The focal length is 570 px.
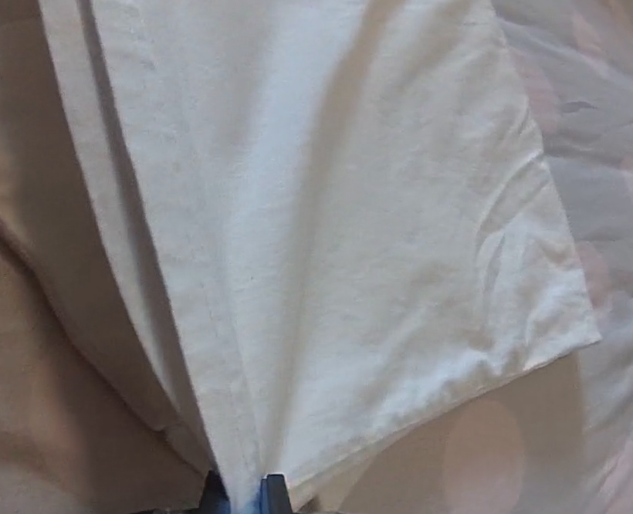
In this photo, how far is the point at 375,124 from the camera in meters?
0.241

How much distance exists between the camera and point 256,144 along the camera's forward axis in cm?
19.7

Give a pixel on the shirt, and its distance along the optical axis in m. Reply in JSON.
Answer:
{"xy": [297, 157], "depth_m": 0.205}

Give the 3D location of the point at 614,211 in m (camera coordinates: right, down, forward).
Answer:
(0.240, -0.045, 0.425)

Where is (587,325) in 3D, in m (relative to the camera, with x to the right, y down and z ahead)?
(0.149, 0.032, 0.292)

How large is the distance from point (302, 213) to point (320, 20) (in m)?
0.098

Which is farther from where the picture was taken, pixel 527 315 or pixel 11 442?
pixel 527 315

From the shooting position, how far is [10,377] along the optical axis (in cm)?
16.1

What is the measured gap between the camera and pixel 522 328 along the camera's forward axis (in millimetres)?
259

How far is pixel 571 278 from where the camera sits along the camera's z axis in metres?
0.290

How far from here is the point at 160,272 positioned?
0.145 m

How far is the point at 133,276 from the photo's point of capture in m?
0.143

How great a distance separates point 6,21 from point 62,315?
0.382 feet

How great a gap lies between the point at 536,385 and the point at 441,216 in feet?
0.407

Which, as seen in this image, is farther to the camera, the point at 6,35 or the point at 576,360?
the point at 576,360

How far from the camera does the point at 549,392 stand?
311 mm

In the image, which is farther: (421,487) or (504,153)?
(504,153)

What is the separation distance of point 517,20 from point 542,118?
0.288 feet
